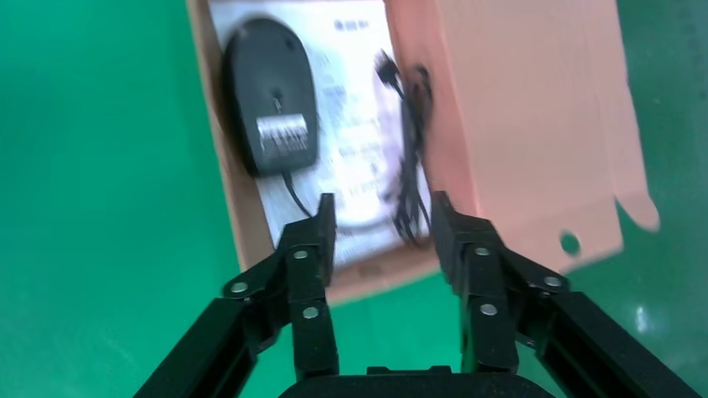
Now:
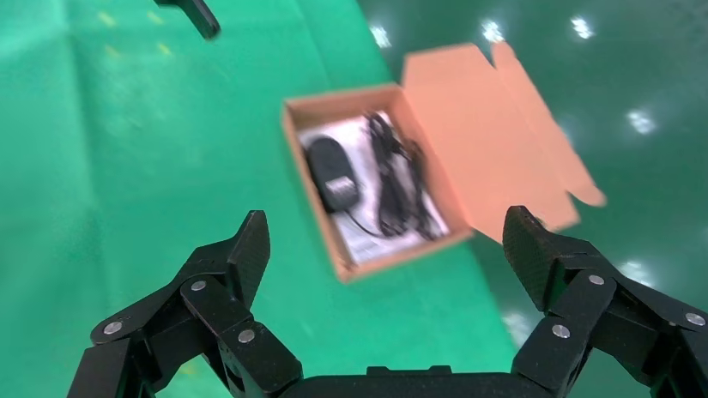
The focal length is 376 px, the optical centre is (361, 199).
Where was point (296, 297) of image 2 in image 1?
hidden
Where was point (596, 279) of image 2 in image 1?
on the gripper
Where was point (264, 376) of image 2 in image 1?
on the gripper
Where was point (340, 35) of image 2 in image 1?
out of view
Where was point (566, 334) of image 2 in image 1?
on the gripper
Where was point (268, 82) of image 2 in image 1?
out of view
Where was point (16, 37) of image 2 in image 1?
out of view
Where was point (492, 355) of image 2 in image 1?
out of view
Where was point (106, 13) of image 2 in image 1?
out of view
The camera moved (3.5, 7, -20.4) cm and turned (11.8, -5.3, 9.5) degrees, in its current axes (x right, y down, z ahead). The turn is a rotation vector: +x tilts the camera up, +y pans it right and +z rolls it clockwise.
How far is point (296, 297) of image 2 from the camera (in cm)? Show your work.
Same point in image 1: hidden, so can't triangulate
Depth by eye ≈ 43.8 cm
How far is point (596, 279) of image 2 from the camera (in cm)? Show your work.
Same point in image 1: it moves with the camera, so can't triangulate
Depth by eye ≈ 9.9 cm
